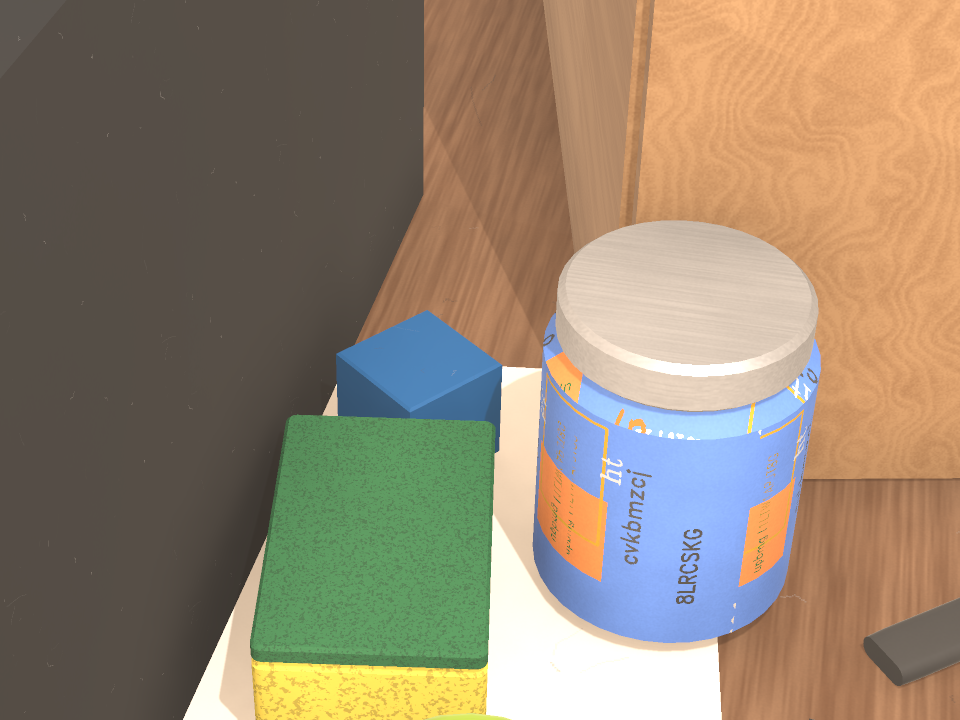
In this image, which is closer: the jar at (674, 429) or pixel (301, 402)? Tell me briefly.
the jar at (674, 429)
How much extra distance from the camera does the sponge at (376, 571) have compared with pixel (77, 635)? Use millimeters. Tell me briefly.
Depth difference is 83 millimeters.
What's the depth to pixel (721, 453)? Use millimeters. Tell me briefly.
490 millimeters or so.
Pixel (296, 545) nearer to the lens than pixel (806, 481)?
yes
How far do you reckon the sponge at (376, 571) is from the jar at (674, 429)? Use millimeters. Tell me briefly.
My estimate is 87 millimeters.
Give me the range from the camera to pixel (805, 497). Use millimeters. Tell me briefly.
About 591 millimeters.
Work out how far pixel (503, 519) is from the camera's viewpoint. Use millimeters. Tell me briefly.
The camera is 578 millimeters from pixel (503, 519).
